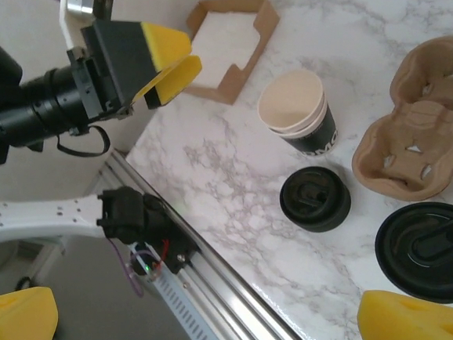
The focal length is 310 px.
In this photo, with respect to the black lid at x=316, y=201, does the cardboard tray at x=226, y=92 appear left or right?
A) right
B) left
B

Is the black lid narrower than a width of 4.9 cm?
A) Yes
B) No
B

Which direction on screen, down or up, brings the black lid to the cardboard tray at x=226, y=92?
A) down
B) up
B

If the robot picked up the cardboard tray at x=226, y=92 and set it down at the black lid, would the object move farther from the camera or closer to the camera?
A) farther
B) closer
B

